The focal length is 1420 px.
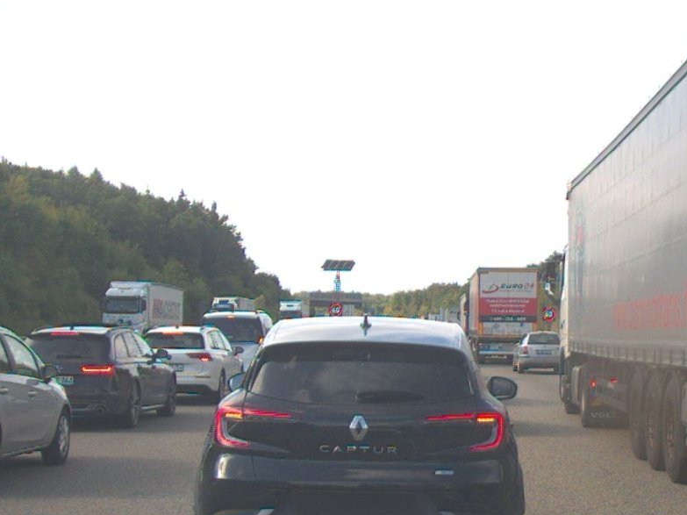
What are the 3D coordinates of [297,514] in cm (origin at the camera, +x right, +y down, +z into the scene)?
(-23, 122, 709)

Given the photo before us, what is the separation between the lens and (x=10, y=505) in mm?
12206

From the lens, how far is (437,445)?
711cm

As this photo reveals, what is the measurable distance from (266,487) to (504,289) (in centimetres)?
5295

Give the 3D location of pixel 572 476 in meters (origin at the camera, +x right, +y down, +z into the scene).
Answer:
(2.36, 2.16, 14.43)

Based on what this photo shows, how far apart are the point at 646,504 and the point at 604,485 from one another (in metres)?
1.29

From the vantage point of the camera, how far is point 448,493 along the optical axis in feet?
23.0

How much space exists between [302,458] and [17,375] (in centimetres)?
755

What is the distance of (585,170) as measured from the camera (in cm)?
2270

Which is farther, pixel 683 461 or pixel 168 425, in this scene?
pixel 168 425

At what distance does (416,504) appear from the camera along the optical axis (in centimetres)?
708

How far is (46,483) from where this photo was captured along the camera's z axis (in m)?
13.8

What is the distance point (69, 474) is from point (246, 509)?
8.11m

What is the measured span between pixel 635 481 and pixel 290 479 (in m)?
7.58

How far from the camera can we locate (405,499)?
709 centimetres

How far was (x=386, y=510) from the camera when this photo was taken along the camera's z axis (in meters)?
7.08

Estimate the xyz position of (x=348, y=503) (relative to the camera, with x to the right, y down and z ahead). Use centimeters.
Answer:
(3, 118, 713)

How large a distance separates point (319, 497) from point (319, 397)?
49 centimetres

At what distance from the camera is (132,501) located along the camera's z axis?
12.4 metres
